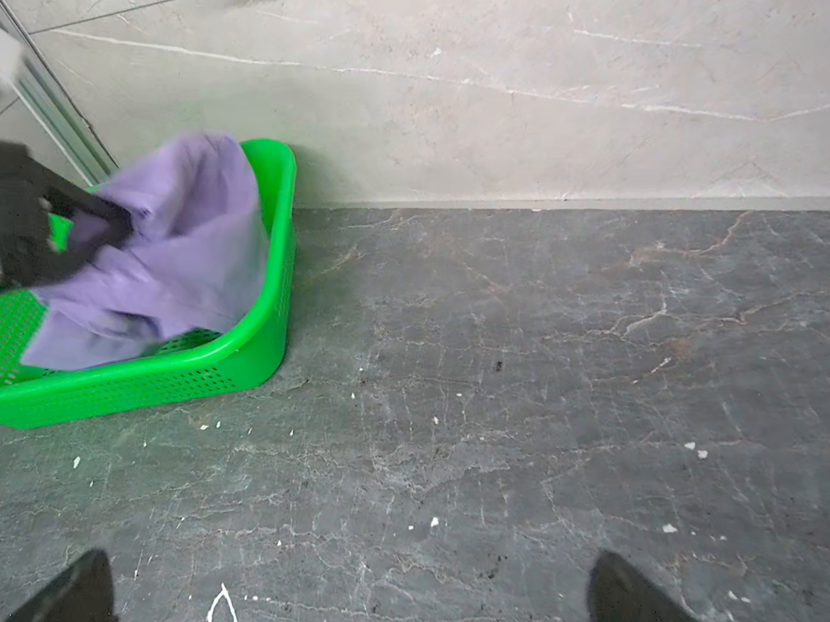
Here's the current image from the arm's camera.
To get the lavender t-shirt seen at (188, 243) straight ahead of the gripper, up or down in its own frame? To aim directly at the lavender t-shirt seen at (188, 243), the end effector must shift, in its own frame, down.
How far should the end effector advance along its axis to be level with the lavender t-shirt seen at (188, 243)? The forward offset of the lavender t-shirt seen at (188, 243) from the gripper's fingertips along the gripper's pointing direction is 24.8 centimeters.
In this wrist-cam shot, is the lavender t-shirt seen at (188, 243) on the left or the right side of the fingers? Measured against the claw, the lavender t-shirt seen at (188, 243) lies left.
